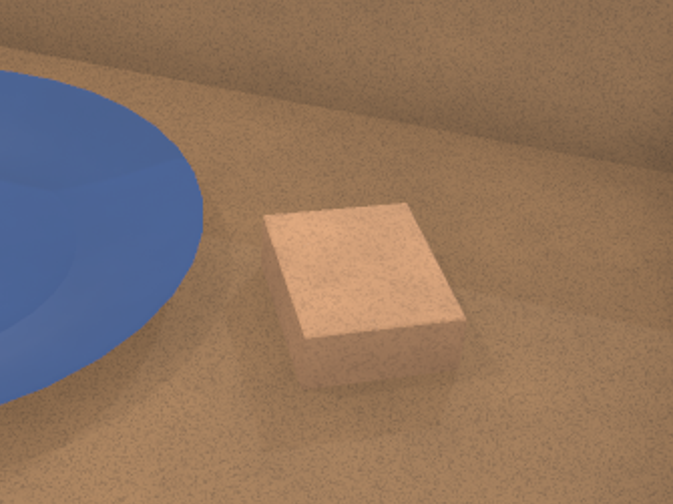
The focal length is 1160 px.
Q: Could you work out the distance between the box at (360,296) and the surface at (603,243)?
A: Close to 143 mm.
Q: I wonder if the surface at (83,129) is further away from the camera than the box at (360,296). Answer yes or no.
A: yes
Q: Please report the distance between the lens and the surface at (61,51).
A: 629 mm from the camera.
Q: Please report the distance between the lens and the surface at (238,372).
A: The surface at (238,372) sits about 443 mm away.
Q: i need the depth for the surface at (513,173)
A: Close to 570 mm.
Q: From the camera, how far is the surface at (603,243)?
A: Estimated at 527 mm.
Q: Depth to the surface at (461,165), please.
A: The surface at (461,165) sits about 572 mm away.
